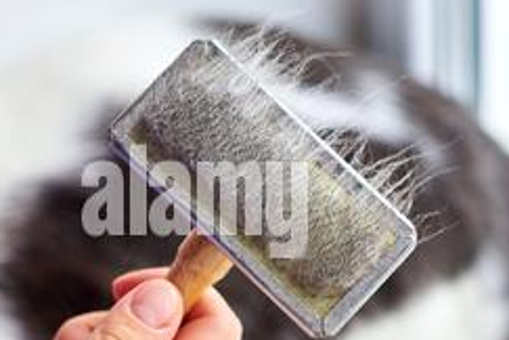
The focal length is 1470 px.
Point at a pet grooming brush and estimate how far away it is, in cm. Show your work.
Location: (271, 154)
Edge pixels: (149, 87), (367, 296)
Size in the image = √((367 - 149)² + (296 - 87)²) = 302 px
Physical size ≈ 10.0 cm
Distance = focal length × physical size / size in the image = 1470 × 10.0 / 302 = 48.7 cm
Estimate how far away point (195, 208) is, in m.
0.479
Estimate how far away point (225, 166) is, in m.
0.485
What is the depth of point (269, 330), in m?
0.658
